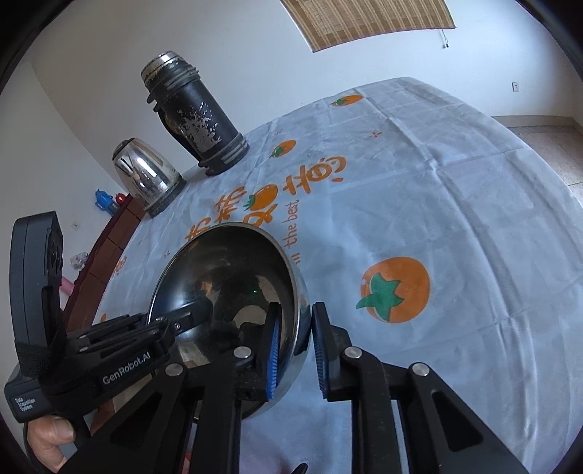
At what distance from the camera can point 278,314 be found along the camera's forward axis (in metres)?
0.11

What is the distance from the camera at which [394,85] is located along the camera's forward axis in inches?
15.88

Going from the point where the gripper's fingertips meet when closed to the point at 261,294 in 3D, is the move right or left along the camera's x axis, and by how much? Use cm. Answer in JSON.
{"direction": "left", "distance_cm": 2.3}

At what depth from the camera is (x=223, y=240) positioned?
15.4 cm

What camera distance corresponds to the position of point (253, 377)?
6.8 cm

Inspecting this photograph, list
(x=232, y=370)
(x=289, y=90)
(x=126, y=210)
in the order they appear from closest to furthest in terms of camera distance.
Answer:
(x=232, y=370), (x=289, y=90), (x=126, y=210)

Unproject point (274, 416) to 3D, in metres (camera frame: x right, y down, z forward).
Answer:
(-0.013, 0.119, 0.129)

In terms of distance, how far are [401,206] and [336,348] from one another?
15.9 cm

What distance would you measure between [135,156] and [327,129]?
20.23 inches

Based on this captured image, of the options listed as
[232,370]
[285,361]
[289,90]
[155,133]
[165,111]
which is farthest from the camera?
[155,133]

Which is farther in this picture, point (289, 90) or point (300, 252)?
point (289, 90)

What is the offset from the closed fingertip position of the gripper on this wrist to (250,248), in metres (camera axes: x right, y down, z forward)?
(-0.030, -0.038, 0.021)

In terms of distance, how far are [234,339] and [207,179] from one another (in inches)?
18.01

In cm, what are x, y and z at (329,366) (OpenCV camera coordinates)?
(1.3, 4.1, 7.2)

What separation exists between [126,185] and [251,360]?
2.268ft

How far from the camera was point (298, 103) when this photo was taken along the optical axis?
142.4 cm

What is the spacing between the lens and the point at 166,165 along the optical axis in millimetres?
553

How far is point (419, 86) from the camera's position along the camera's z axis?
34.9 centimetres

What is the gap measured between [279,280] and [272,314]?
39 mm

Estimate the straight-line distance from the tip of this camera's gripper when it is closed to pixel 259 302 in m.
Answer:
0.03

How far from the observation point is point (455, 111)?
0.780ft

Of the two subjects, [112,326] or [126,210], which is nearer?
[112,326]

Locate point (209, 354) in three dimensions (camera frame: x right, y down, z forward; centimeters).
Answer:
(-6.4, 7.9, 14.9)

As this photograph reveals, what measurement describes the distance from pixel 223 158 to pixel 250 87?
53.27 inches

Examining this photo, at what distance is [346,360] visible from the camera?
72 mm

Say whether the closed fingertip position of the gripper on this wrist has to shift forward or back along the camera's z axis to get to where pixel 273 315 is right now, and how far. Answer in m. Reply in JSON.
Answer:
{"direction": "back", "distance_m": 0.025}

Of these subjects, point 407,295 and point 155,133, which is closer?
point 407,295
